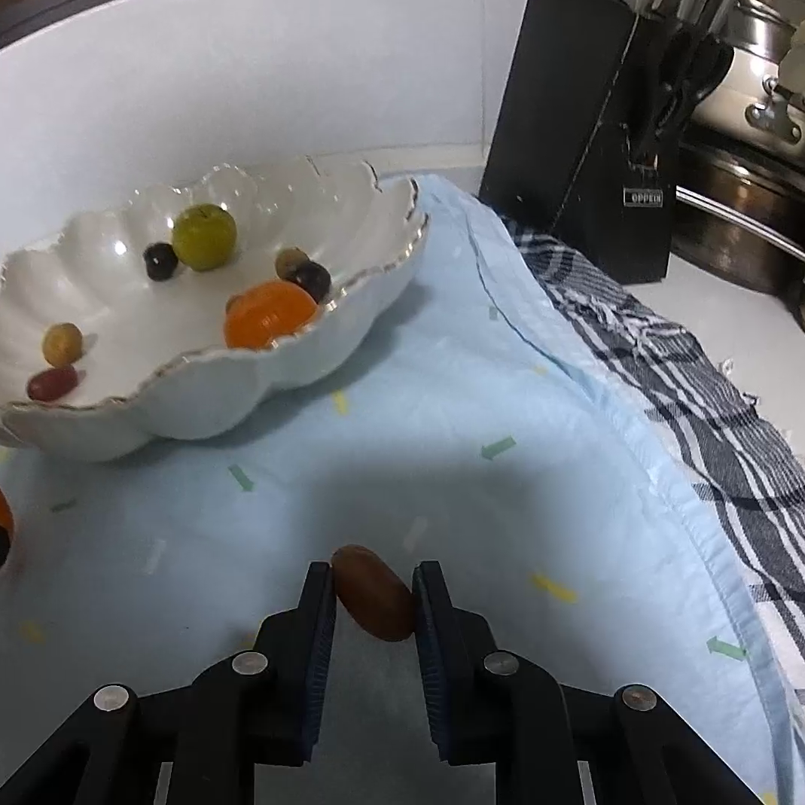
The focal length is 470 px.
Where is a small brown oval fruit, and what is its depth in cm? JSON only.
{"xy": [375, 602], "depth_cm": 11.7}
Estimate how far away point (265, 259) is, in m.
0.30
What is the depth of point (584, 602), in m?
0.13
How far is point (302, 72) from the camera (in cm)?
27.9
